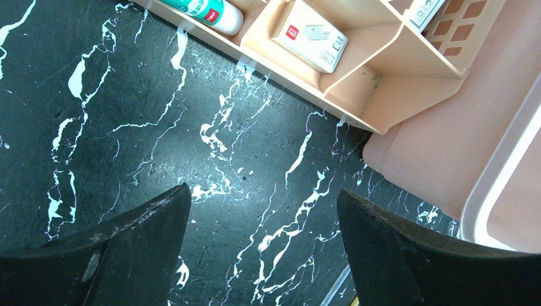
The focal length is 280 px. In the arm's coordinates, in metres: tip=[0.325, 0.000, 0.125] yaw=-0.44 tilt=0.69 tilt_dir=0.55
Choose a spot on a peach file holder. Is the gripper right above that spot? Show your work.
Peach file holder: at (395, 76)
Where the gripper would land: (213, 142)
Offset right in the picture ≈ 0.181 m
Offset up in the picture ≈ 0.055 m
Picture right, in the arm's axes = (cos(yaw), sin(yaw)) = (cos(-0.44), sin(-0.44)) = (0.905, -0.426)
Picture up, in the arm's axes = (-sin(yaw), cos(yaw)) = (0.426, 0.905)
Move = offset right * picture right + offset up * picture up = 0.181 * (0.905, -0.426) + 0.055 * (0.426, 0.905) = (0.187, -0.027) m
Target = tip + move = (0.325, 0.000) + (0.187, -0.027) = (0.512, -0.027) m
Distance to move = sqrt(0.187^2 + (-0.027)^2) = 0.189 m
Lined up (within 0.02 m)? 0.189 >= 0.02, so no
